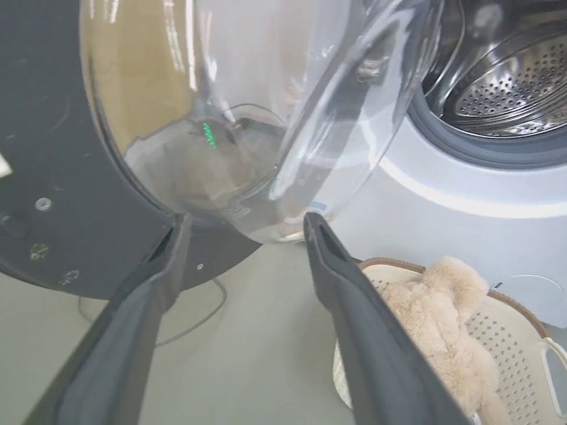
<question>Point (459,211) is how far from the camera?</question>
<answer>52.6 centimeters.</answer>
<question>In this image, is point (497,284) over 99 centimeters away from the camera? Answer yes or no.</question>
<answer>No.</answer>
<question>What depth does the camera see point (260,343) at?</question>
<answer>55.2 centimeters.</answer>
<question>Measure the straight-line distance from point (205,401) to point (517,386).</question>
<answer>47.3 centimeters.</answer>
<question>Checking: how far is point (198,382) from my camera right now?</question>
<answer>49.0 centimeters.</answer>
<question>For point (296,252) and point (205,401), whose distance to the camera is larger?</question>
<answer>Point (296,252).</answer>
